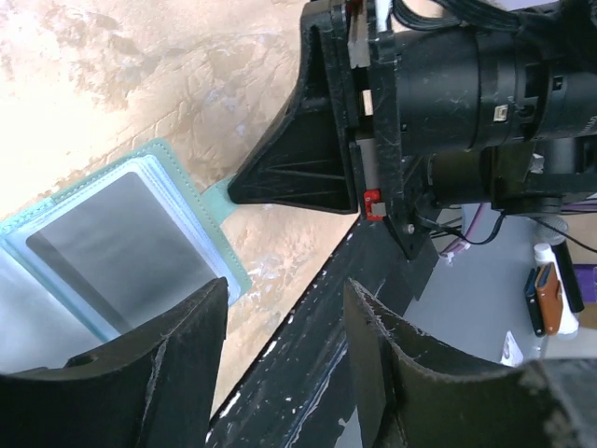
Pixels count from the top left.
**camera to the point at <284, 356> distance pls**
10.2 inches

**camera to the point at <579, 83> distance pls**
5.3 inches

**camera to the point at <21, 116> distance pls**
6.2 inches

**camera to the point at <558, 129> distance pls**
5.9 inches

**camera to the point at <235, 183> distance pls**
8.4 inches

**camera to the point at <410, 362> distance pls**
2.7 inches

